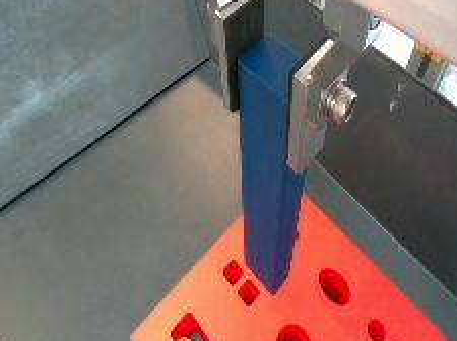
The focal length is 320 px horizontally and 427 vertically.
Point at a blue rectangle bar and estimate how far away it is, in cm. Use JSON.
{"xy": [271, 193], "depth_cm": 17.1}
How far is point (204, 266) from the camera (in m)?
0.349
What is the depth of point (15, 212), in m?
0.432
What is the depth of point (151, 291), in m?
0.387
